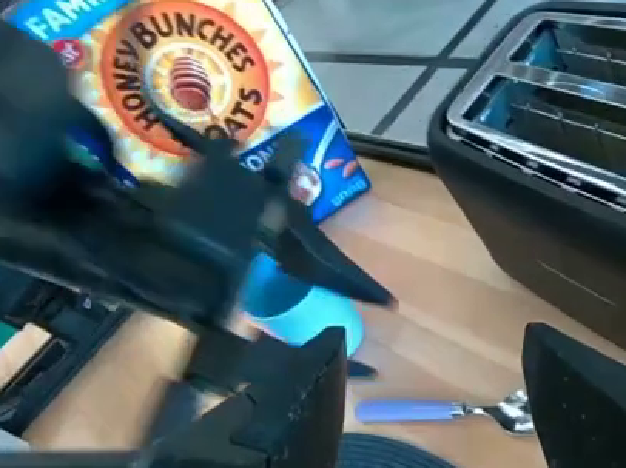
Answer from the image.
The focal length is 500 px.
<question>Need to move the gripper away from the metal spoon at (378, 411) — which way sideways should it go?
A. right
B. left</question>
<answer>A</answer>
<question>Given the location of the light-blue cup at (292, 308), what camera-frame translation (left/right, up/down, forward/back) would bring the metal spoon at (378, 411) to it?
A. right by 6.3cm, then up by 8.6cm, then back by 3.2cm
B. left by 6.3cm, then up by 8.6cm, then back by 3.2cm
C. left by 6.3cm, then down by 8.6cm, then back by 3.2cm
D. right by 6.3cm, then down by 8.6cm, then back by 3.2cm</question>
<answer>B</answer>
